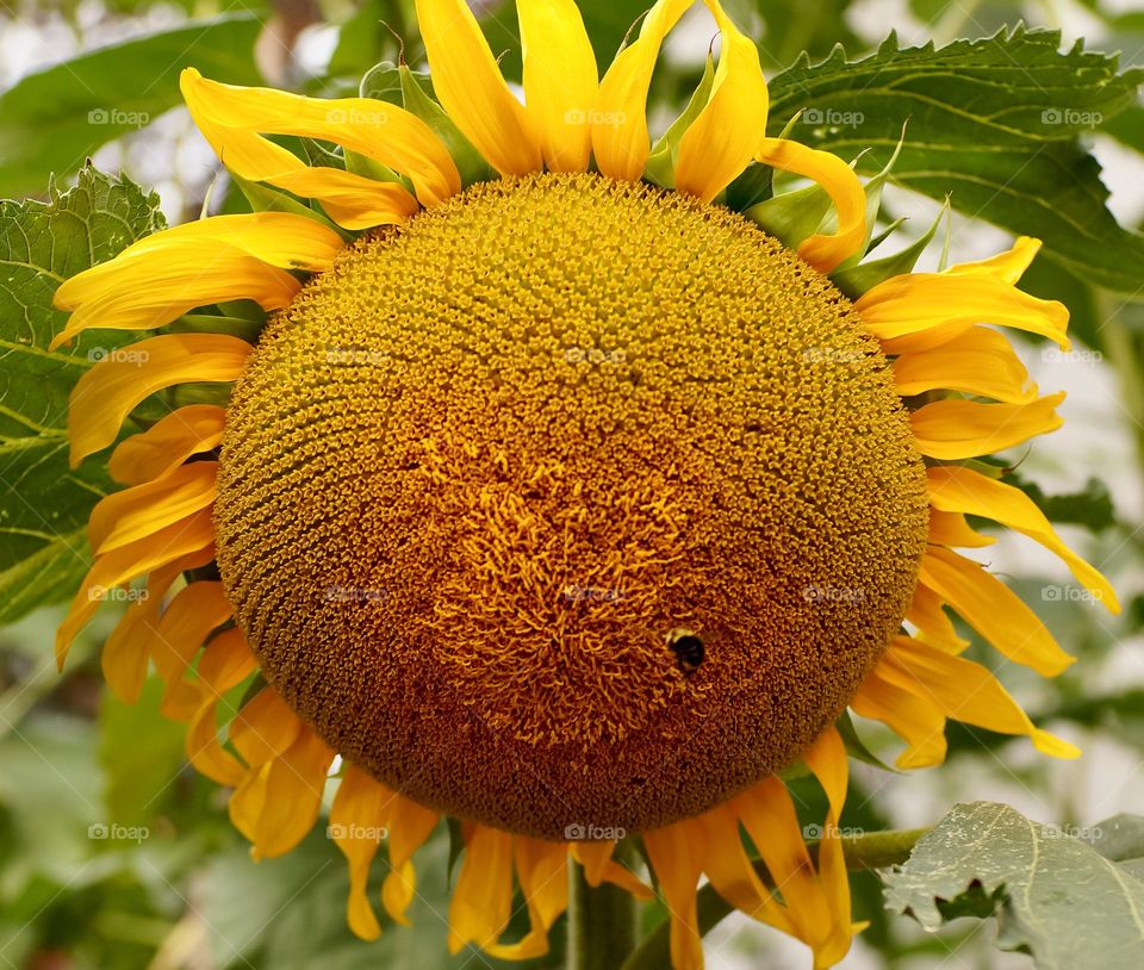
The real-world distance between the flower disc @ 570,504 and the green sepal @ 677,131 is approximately 12.8 cm.
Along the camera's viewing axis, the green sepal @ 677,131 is 57.1 cm out.
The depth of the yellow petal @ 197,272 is 57.6 cm.
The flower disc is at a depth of 51.9 cm.
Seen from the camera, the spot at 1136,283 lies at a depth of 69.5 cm.
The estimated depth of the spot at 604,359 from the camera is 52.5 cm.
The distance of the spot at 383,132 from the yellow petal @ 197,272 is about 7.1 cm.
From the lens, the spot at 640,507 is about 52.2 cm away.
